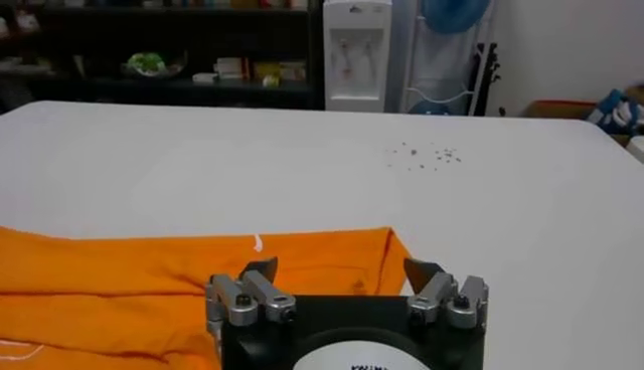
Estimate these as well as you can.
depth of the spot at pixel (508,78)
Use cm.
182.7 centimeters

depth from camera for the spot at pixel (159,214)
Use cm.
43.8 centimeters

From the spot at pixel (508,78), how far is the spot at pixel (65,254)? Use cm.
208.0 centimeters

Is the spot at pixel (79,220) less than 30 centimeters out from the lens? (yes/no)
no

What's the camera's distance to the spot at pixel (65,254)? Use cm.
37.6 centimeters

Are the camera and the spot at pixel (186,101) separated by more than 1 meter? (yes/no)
yes

